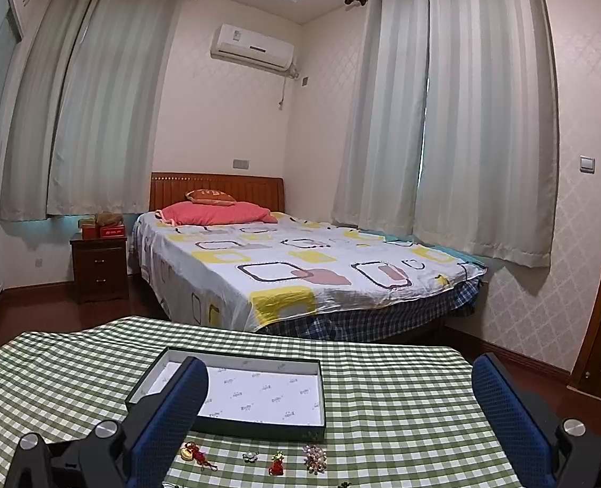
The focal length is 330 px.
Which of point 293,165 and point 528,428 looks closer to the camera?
point 528,428

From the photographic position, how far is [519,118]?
141.6 cm

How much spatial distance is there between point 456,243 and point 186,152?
7.724 ft

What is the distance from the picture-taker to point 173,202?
269.4 cm

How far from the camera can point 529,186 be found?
4.554 feet

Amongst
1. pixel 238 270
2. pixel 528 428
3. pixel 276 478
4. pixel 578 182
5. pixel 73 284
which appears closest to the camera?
pixel 528 428

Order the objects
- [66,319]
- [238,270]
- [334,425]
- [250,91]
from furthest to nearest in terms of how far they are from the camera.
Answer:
1. [250,91]
2. [66,319]
3. [238,270]
4. [334,425]

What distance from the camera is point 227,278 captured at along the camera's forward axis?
3.370 ft

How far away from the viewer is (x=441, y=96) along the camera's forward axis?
71.36 inches

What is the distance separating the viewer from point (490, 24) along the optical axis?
146.6cm

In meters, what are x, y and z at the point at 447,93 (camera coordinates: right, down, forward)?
(0.912, -0.994, 1.781)

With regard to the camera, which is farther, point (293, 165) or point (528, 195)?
point (293, 165)

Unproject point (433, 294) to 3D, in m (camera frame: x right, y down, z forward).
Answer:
(0.608, 0.227, 1.394)

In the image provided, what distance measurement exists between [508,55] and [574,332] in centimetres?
165.7

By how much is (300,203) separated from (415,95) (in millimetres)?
1570

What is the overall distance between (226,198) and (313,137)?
1.045 meters

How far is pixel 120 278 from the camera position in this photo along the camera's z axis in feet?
7.274

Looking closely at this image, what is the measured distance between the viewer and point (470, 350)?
169.8 centimetres

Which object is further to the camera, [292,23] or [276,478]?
[292,23]

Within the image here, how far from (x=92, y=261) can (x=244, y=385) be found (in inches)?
82.00

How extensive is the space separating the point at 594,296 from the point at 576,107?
3.448 feet

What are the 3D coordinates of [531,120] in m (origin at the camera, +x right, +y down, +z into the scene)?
(1.209, -0.701, 1.340)

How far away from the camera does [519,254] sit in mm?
1465
